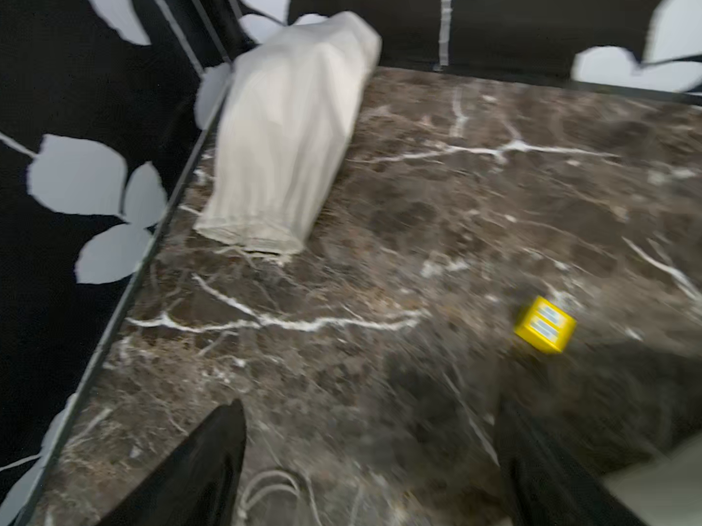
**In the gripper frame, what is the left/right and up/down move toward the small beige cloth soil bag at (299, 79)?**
Left by 6.1 centimetres, up by 7.0 centimetres.

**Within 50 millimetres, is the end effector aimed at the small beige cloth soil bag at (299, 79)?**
No.

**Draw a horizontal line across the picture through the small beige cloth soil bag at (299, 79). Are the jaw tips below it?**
Yes.

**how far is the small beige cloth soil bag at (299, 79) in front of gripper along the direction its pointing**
26.0 centimetres.

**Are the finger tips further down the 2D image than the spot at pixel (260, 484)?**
No.

